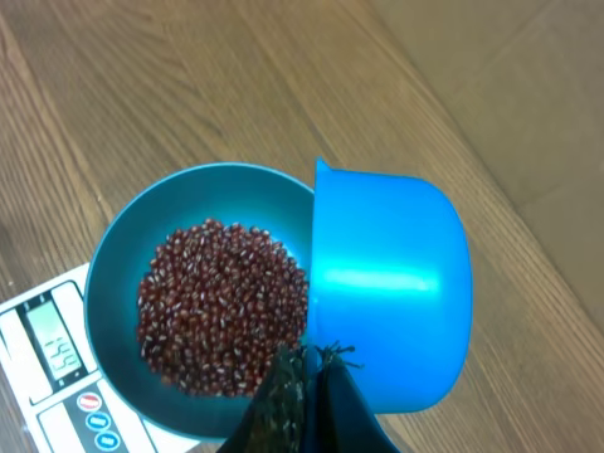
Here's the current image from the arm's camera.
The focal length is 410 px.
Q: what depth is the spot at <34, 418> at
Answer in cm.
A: The depth is 28.0 cm.
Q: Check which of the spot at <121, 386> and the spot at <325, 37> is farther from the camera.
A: It would be the spot at <325, 37>.
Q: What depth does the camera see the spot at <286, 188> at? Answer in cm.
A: Maybe 28.8 cm.
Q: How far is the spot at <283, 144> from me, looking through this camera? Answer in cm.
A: 41.1 cm or so.
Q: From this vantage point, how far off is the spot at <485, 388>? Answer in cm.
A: Maybe 37.8 cm.
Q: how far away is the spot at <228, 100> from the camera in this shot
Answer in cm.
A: It's roughly 41.2 cm from the lens.
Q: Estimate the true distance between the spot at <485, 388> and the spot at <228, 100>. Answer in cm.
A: That's roughly 37.5 cm.
